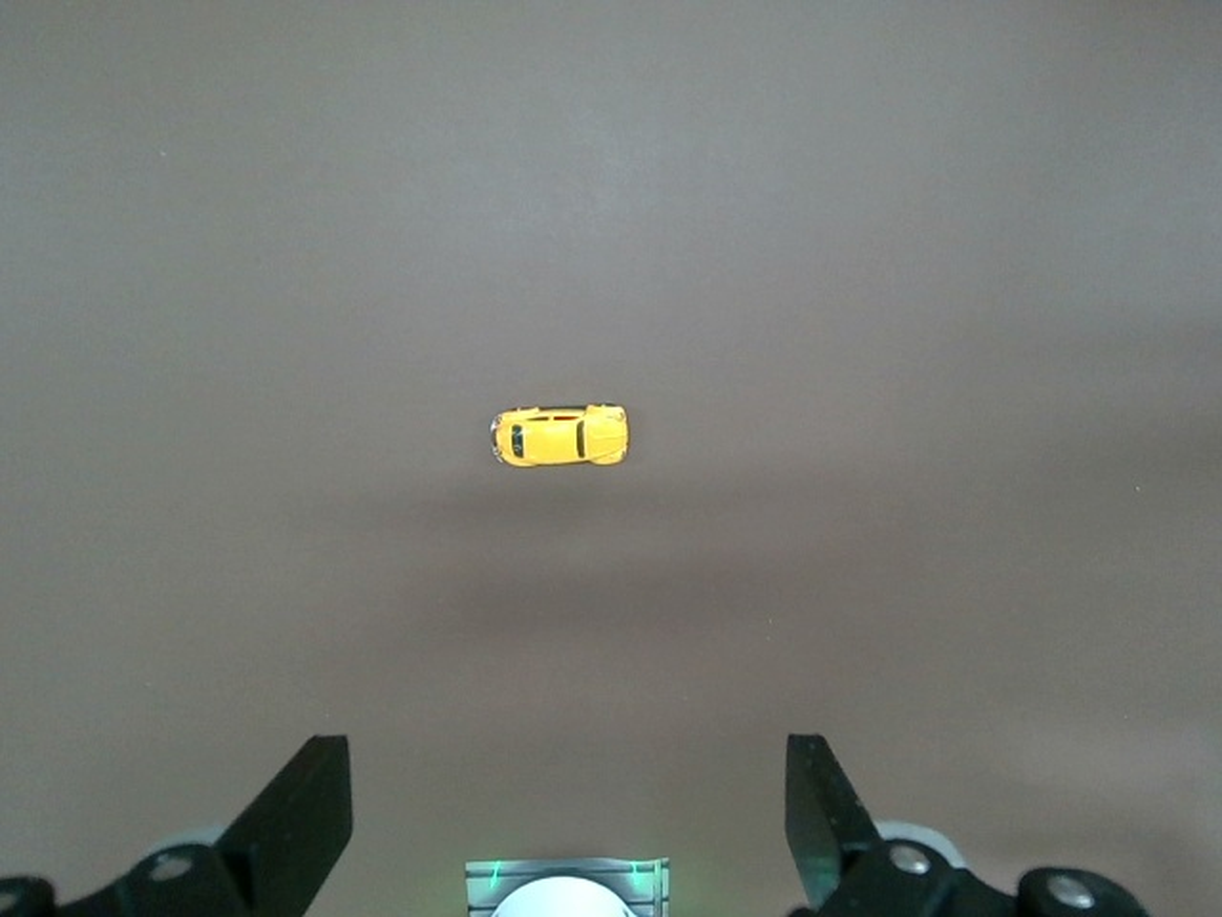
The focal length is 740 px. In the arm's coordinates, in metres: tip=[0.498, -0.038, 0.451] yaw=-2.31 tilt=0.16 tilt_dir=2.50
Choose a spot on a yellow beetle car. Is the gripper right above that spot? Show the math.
Yellow beetle car: at (575, 434)
Going straight down, the gripper lands at: (594, 404)
Gap right in the picture: about -0.015 m
Gap up in the picture: about -0.019 m
Picture right, in the arm's axes = (cos(yaw), sin(yaw)) = (cos(-2.31), sin(-2.31)) = (-0.674, -0.739)
Picture up, in the arm's axes = (-sin(yaw), cos(yaw)) = (0.739, -0.674)
Move = gap right * picture right + gap up * picture up = -0.015 * (-0.674, -0.739) + (-0.019) * (0.739, -0.674) = (-0.004, 0.024) m
Target = tip + move = (0.498, -0.038) + (-0.004, 0.024) = (0.494, -0.014) m
Length of the move = sqrt((-0.004)^2 + 0.024^2) = 0.024 m
Lined up (within 0.02 m)? 0.024 >= 0.02, so no
